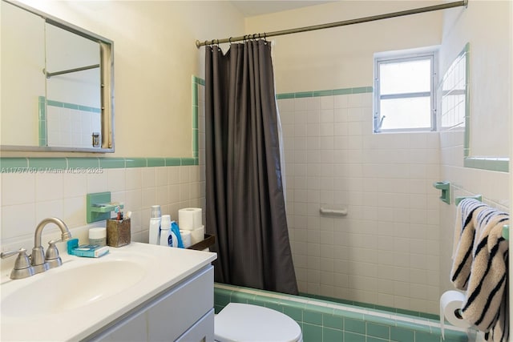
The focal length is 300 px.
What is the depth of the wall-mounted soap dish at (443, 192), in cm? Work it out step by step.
Edges: (447, 181), (447, 204)
Actual span ≈ 14.0 cm
Span in the image = 204 - 181 = 23 px
Depth = focal length · actual span / span in the image = 300 · 14.0 / 23 = 182.6 cm
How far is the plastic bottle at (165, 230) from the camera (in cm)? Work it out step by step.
Edges: (166, 214), (164, 246)
Actual span ≈ 15.3 cm
Span in the image = √((166 - 164)² + (246 - 214)²) = 32 px
Depth = focal length · actual span / span in the image = 300 · 15.3 / 32 = 143.4 cm
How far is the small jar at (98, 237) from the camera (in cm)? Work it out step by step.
Edges: (97, 227), (97, 245)
Actual span ≈ 7.6 cm
Span in the image = 245 - 227 = 18 px
Depth = focal length · actual span / span in the image = 300 · 7.6 / 18 = 126.7 cm
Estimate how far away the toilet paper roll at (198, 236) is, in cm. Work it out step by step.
Edges: (203, 225), (191, 244)
Actual span ≈ 12.5 cm
Span in the image = √((203 - 191)² + (244 - 225)²) = 22 px
Depth = focal length · actual span / span in the image = 300 · 12.5 / 22 = 170.5 cm
